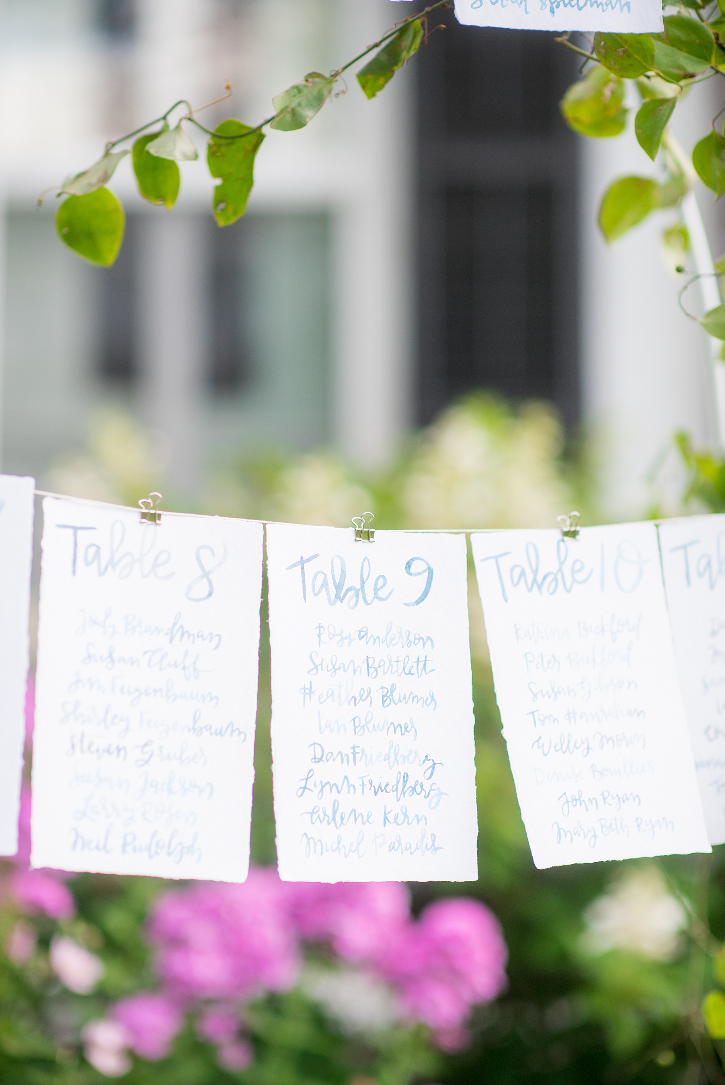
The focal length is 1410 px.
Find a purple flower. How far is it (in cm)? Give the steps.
Pixel: (226, 940)
Edge pixels: (156, 946), (294, 932)
Apparent size = √((294 - 156)² + (946 - 932)²) = 139 px
Physical size ≈ 11.6 cm
Distance = focal length · physical size / apparent size = 1410 · 11.6 / 139 = 117.7 cm
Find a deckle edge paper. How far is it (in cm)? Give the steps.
Pixel: (146, 692)
Edge pixels: (139, 513), (146, 875)
Apparent size = √((146 - 139)² + (875 - 513)²) = 362 px
Physical size ≈ 21.3 cm
Distance = focal length · physical size / apparent size = 1410 · 21.3 / 362 = 83.0 cm
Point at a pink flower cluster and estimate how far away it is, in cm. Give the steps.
Pixel: (270, 946)
Edge pixels: (114, 1008), (502, 943)
Apparent size = √((502 - 114)² + (1008 - 943)²) = 393 px
Physical size ≈ 33.9 cm
Distance = focal length · physical size / apparent size = 1410 · 33.9 / 393 = 121.6 cm
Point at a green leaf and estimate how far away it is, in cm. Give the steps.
Pixel: (232, 168)
Edge pixels: (227, 225), (237, 120)
Apparent size = √((237 - 227)² + (225 - 120)²) = 105 px
Physical size ≈ 6.4 cm
Distance = focal length · physical size / apparent size = 1410 · 6.4 / 105 = 85.9 cm
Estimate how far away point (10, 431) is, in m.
2.285
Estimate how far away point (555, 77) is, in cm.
213.9
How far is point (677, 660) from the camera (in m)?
0.884
